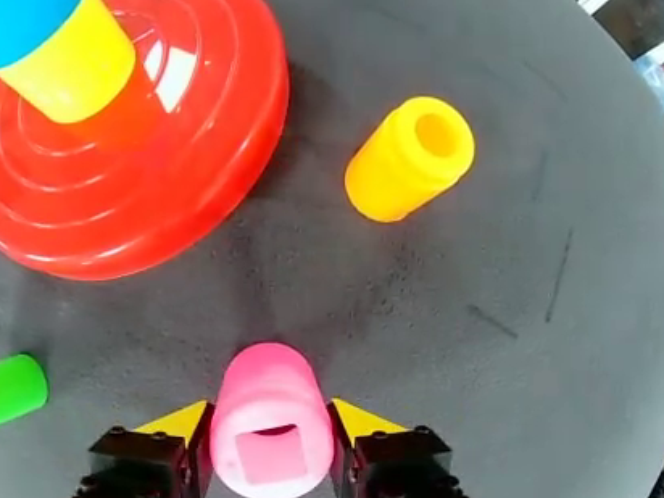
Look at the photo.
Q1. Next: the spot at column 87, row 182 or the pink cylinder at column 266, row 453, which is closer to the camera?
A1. The pink cylinder at column 266, row 453.

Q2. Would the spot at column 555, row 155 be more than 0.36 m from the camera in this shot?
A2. No.

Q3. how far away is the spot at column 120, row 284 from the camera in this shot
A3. ~0.117 m.

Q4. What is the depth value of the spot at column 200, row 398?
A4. ~0.118 m.

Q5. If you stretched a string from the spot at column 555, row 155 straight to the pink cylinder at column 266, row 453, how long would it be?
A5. ~0.196 m.

